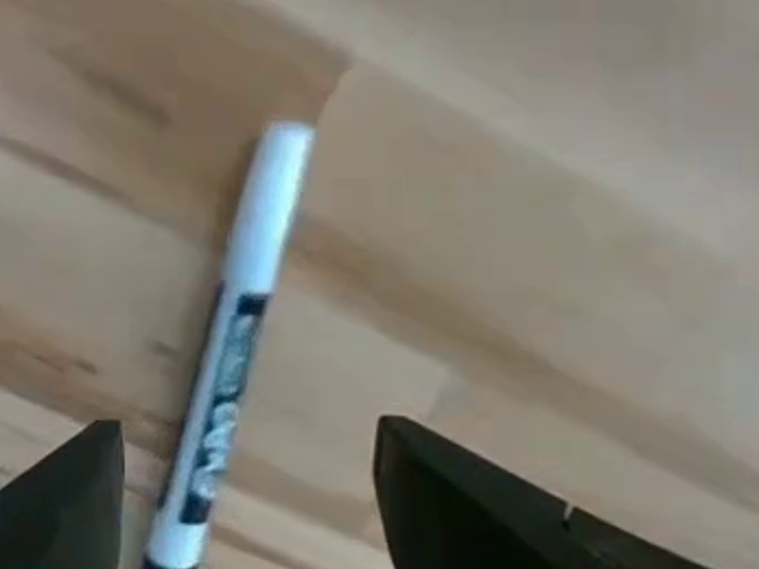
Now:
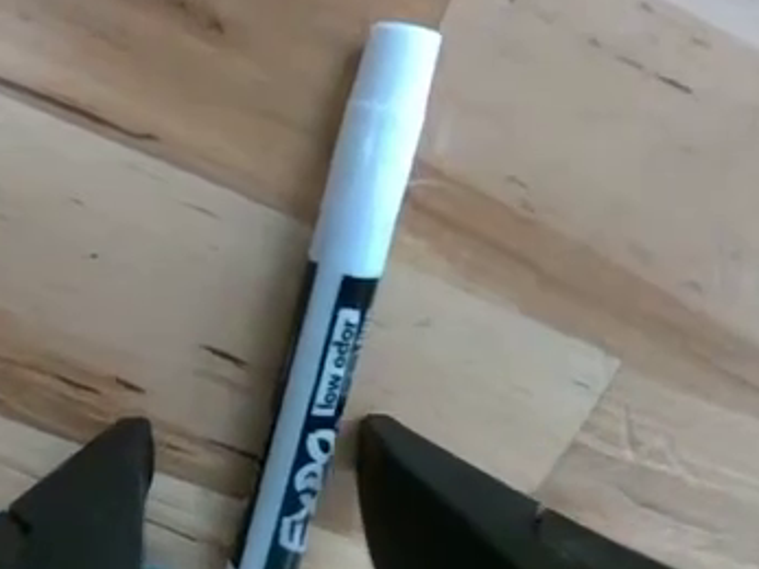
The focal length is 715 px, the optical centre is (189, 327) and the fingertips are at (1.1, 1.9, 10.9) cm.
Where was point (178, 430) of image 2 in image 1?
[121, 402]
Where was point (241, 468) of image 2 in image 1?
[165, 432]
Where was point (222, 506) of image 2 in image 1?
[153, 463]
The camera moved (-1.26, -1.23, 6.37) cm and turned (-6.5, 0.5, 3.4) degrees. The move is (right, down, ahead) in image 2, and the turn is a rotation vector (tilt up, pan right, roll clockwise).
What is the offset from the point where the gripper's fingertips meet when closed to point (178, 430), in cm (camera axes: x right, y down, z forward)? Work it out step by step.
Same point in image 1: (121, 402)
Lens distortion: small
Corrected for the turn = (121, 402) rotated by (6.5, -0.5, -3.4) degrees = (117, 325)
Shift in y = 325 − 430 = -105 px
Pixels from centre = 325 − 327 = -2 px
Depth = (focal length × move down − pixels from centre × move ahead) / shift = (715 × (-1.23) − (-2) × 6.37) / (-105) = (-879.45 − (-12.74)) / (-105) = -866.71 / (-105) = 8.3 cm
Right of the camera = (x − centre x) × depth / focal length = (178 − 189) × 8.3 / 715 = -0.1 cm
Down from the camera = (y − centre y) × depth / focal length = (430 − 327) × 8.3 / 715 = 1.2 cm
Offset = (right, down, depth) − fingertips = (-0.1, 1.2, 8.3) − (1.1, 1.9, 10.9) = (-1.2, -0.7, -2.6) cm
Would closing now pinch that exact spot? maybe
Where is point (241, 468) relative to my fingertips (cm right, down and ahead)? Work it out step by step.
Same point in image 1: (165, 432)
Lens distortion: small
Corrected for the turn = (165, 432) rotated by (6.5, -0.5, -3.4) degrees = (163, 352)
Shift in y = 352 − 468 = -116 px
Pixels from centre = 352 − 327 = 25 px
Depth = (focal length × move down − pixels from centre × move ahead) / shift = (715 × (-1.23) − 25 × 6.37) / (-116) = (-879.45 − 159.25) / (-116) = -1038.7 / (-116) = 9.0 cm
Right of the camera = (x − centre x) × depth / focal length = (241 − 189) × 9.0 / 715 = 0.7 cm
Down from the camera = (y − centre y) × depth / focal length = (468 − 327) × 9.0 / 715 = 1.8 cm
Offset = (right, down, depth) − fingertips = (0.7, 1.8, 9.0) − (1.1, 1.9, 10.9) = (-0.4, -0.1, -1.9) cm
Would closing now pinch that exact spot? yes
